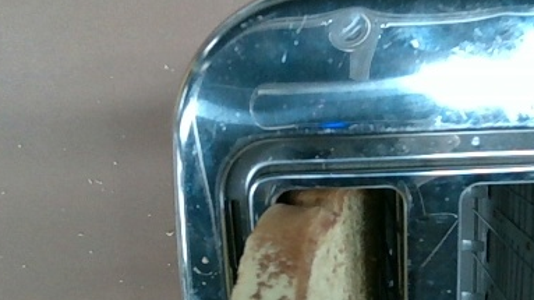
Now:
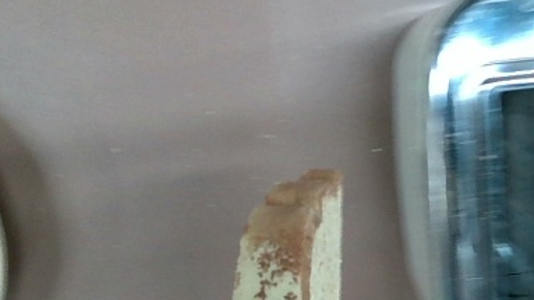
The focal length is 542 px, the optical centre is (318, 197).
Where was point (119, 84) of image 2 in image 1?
out of view
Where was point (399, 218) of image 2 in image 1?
out of view
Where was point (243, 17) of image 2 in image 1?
[58, 19]
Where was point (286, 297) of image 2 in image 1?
moved
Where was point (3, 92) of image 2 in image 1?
out of view
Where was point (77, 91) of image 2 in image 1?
out of view
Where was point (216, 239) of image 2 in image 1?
out of view
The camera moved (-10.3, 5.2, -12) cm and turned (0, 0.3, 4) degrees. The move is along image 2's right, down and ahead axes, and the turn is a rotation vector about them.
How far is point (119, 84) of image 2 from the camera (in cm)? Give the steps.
Same point in image 1: out of view, so can't triangulate
Depth ~ 45.6 cm
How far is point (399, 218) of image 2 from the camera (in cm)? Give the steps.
Same point in image 1: out of view, so can't triangulate
Depth ~ 47.2 cm
